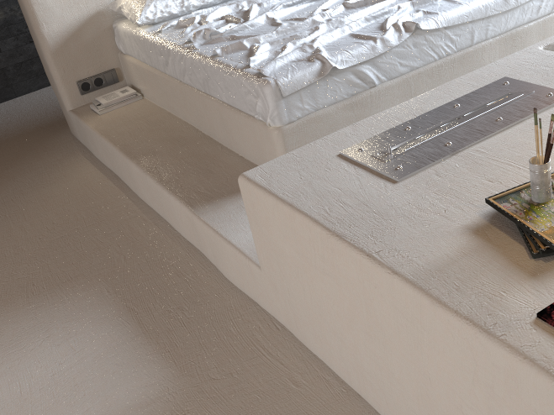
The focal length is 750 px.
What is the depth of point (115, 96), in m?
4.364
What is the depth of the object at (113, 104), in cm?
437.5
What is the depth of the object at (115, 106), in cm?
437.7
